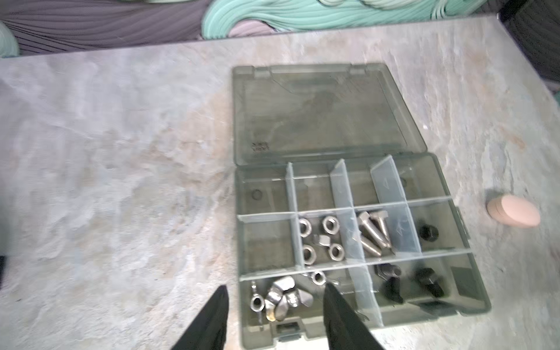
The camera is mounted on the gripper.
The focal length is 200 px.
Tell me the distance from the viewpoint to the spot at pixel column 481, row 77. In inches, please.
around 16.3 in

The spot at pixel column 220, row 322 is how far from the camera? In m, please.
around 0.078 m

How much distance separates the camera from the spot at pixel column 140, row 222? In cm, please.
around 28.3 cm

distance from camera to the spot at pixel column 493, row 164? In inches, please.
around 13.8 in

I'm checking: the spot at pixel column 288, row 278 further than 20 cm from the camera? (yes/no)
yes

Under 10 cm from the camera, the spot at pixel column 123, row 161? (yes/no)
no

